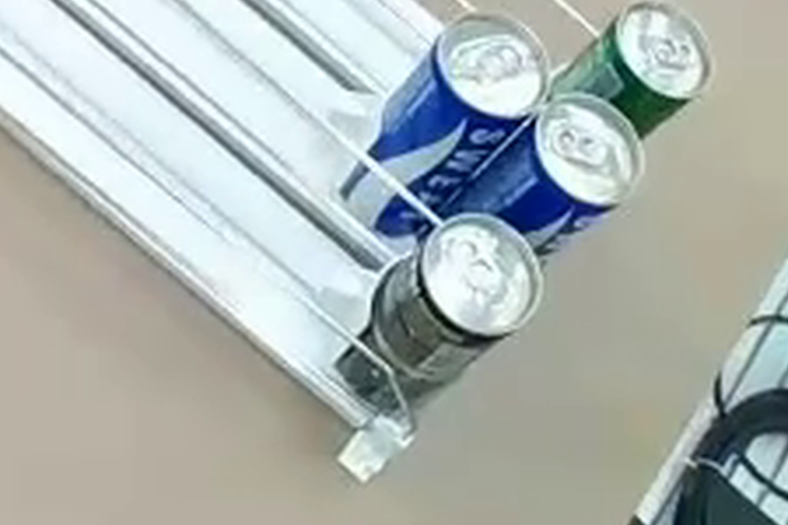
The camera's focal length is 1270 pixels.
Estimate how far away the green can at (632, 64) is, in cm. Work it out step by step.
True span ≈ 4.9 cm
Edges: (600, 33), (677, 109)
Span in pixels = sqrt((677 - 600)^2 + (109 - 33)^2) = 108 px
Depth = focal length * true span / span in pixels = 1270 * 4.9 / 108 = 57.6 cm
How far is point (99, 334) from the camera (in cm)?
56.5
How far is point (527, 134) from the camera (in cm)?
52.3
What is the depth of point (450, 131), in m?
0.526
